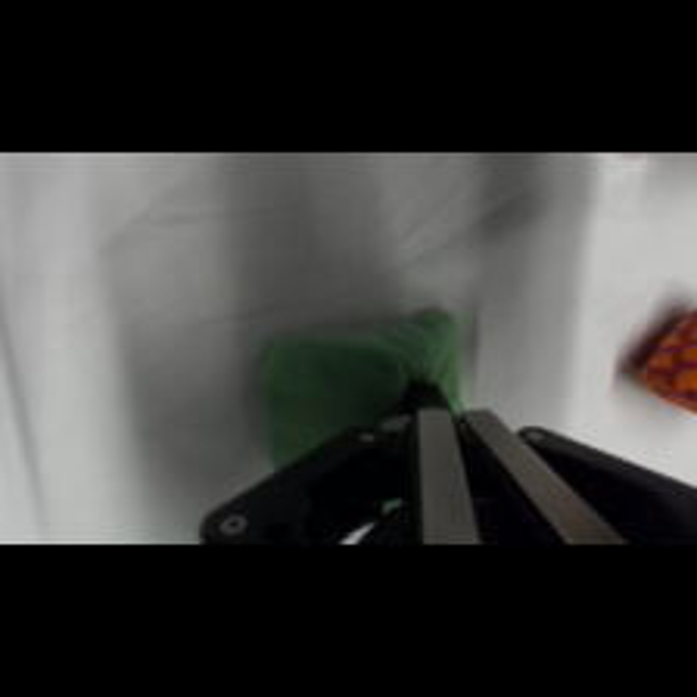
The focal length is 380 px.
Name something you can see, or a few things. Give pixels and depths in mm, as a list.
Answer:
- green block (350, 390): 153 mm

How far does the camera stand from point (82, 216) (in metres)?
0.153

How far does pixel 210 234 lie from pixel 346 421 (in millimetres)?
100

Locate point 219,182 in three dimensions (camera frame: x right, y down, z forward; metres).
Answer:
(-0.055, -0.073, 0.159)

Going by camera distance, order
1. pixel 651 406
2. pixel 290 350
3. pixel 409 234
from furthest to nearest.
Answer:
pixel 651 406 → pixel 409 234 → pixel 290 350

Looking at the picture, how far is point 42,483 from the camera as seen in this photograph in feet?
0.561

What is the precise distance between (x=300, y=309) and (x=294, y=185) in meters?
0.055

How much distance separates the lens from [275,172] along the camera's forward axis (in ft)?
0.534

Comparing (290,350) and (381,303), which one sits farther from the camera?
(381,303)

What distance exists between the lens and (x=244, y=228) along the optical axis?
0.165 meters

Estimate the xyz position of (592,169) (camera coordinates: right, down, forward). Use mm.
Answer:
(122, -93, 189)

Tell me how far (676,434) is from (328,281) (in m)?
0.239

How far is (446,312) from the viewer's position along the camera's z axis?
19.0 cm

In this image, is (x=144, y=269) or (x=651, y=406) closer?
(x=144, y=269)

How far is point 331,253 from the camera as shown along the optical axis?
0.174 metres

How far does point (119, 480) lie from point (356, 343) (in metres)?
0.131

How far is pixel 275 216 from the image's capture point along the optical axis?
166mm

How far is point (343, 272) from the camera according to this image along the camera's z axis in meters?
0.177
